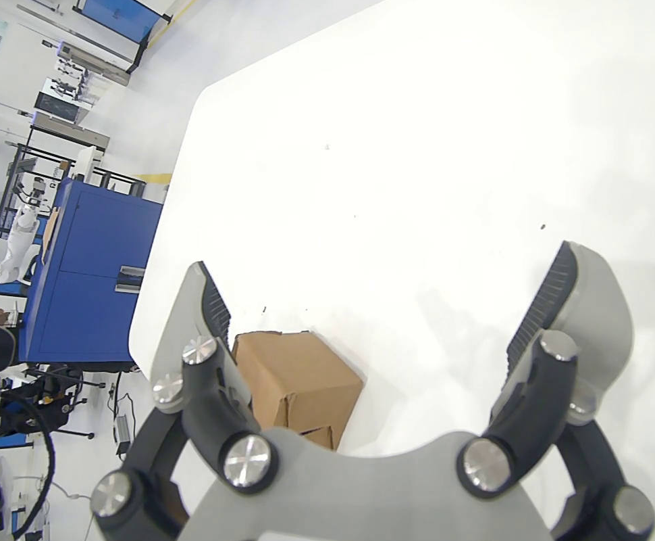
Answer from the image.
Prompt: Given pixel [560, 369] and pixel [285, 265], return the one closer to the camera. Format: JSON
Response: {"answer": "pixel [560, 369]"}

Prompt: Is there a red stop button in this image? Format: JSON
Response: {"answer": false}

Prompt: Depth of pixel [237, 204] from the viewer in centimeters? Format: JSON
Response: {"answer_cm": 50.4}

